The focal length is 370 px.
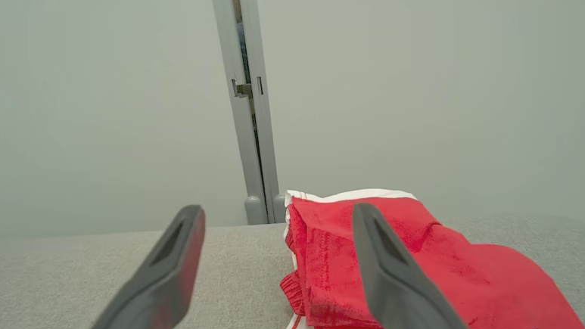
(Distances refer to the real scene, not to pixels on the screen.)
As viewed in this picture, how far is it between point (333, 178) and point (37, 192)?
0.705 metres

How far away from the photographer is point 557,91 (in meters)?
0.720

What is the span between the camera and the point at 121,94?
767mm

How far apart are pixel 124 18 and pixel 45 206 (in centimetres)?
50.5

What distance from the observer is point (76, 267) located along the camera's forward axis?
1.416 ft

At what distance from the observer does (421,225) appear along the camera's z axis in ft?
1.086

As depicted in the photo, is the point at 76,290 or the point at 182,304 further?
the point at 76,290

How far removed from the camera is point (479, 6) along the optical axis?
675 millimetres

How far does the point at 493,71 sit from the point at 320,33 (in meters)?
0.319

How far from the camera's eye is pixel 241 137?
79.1cm

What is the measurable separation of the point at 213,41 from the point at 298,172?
0.310 metres

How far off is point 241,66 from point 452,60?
38.7cm

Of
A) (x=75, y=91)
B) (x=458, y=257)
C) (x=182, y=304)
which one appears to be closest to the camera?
(x=182, y=304)

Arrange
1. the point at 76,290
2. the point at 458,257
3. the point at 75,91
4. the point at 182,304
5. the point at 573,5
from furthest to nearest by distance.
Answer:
1. the point at 75,91
2. the point at 573,5
3. the point at 76,290
4. the point at 458,257
5. the point at 182,304

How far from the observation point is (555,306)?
296 mm

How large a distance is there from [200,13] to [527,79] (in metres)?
0.606

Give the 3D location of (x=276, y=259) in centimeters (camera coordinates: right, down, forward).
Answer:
(-1.7, 10.6, 41.5)

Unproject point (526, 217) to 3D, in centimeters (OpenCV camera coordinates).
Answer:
(29.8, 6.8, 49.9)

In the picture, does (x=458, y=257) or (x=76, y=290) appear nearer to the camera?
(x=458, y=257)

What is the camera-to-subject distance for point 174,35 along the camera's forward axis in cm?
72.1

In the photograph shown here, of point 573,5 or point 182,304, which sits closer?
point 182,304

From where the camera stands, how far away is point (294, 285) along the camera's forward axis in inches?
12.44

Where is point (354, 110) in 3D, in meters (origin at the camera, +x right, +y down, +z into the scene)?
(0.120, -0.105, 0.754)
